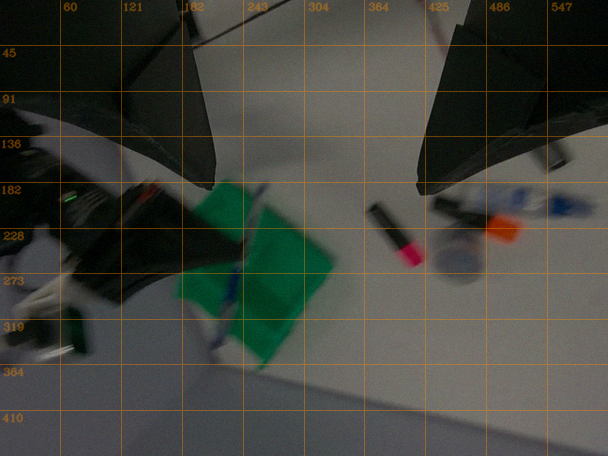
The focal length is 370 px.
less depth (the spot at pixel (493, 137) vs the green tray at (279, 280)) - the spot at pixel (493, 137)
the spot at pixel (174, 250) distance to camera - 11.6 inches
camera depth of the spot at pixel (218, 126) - 24.6 inches
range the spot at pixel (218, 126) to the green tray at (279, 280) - 11.7 inches
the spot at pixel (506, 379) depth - 21.4 inches
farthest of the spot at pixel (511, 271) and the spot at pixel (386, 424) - the spot at pixel (386, 424)
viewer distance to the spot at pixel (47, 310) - 10.8 inches
